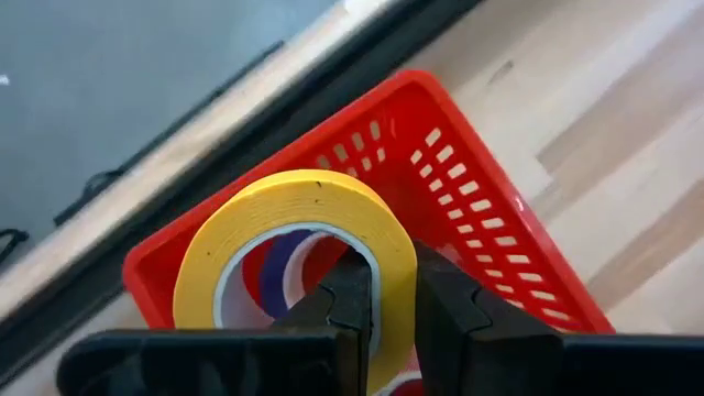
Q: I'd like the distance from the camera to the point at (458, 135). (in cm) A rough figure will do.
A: 10
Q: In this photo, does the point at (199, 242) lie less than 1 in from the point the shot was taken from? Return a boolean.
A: False
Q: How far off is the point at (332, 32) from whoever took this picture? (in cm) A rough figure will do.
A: 15
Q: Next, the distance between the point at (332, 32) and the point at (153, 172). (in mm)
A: 101
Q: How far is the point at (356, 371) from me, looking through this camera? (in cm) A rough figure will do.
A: 7
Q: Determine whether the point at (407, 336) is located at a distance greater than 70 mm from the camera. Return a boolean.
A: True
